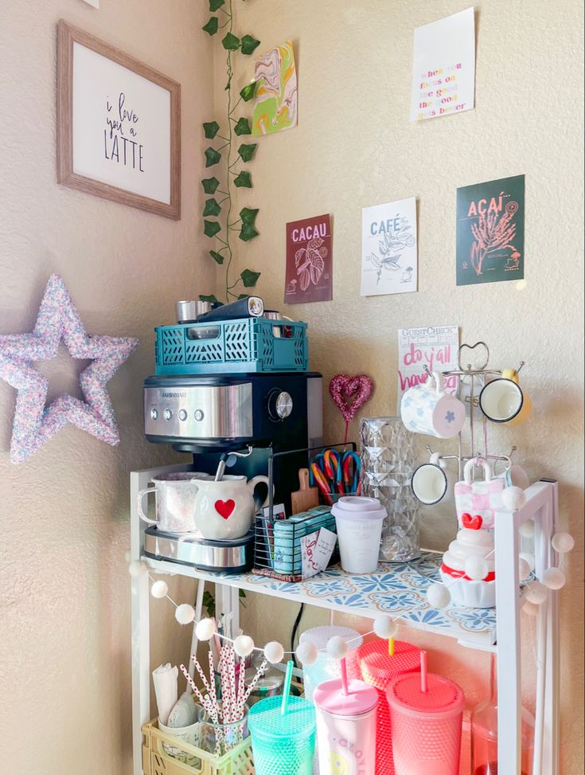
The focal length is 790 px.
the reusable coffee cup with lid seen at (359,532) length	0.12 m
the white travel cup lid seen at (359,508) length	0.09 m
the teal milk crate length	0.26 m
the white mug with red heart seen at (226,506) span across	0.11 m
